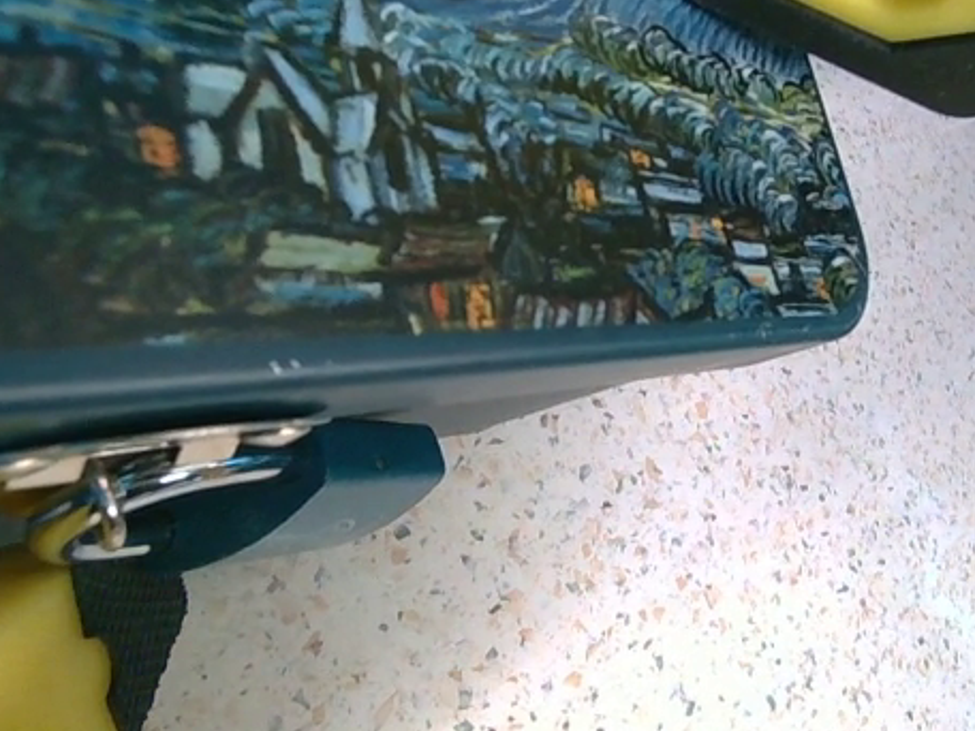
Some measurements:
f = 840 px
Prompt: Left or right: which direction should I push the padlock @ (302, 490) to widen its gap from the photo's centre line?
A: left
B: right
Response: A: left

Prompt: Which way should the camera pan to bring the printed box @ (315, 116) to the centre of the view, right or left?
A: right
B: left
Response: B: left

